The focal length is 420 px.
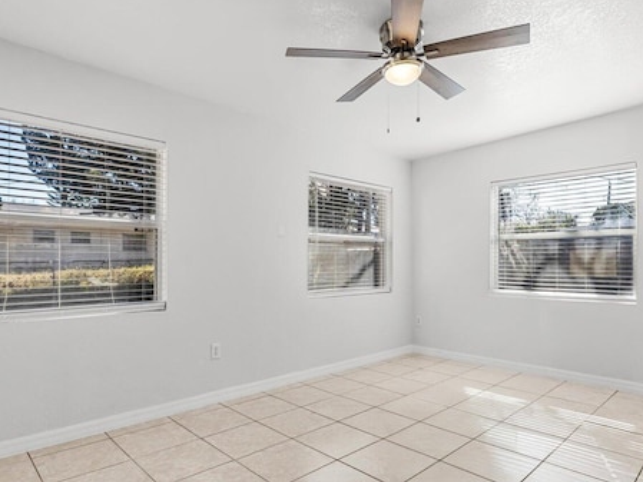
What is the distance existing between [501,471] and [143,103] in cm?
329

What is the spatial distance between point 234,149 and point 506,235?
9.57 ft

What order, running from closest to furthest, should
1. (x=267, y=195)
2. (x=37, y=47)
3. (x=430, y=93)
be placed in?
1. (x=37, y=47)
2. (x=430, y=93)
3. (x=267, y=195)

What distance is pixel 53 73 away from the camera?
108 inches

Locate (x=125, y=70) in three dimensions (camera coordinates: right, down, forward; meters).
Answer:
(-1.32, -1.14, 2.96)

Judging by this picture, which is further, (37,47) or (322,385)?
(322,385)

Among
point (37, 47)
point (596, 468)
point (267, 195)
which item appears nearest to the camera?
point (596, 468)

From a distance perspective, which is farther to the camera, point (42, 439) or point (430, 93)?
point (430, 93)

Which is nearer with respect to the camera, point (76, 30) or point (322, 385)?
point (76, 30)

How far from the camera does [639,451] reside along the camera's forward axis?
2.39m

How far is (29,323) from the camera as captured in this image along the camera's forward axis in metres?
2.58

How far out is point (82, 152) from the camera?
2898 mm

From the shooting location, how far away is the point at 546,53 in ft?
8.67

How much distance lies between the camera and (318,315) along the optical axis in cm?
414

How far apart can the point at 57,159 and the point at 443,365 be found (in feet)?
12.8

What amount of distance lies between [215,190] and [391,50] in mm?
1830

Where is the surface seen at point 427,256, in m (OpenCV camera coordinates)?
(1.27, 0.20, 5.02)

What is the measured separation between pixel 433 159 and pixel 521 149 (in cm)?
104

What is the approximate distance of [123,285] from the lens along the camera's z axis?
9.98 feet

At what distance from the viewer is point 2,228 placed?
258 centimetres

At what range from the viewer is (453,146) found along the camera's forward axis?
4.64 meters

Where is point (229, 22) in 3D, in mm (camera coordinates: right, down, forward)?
(-494, -1181, 2374)

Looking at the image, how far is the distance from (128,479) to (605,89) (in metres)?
4.05
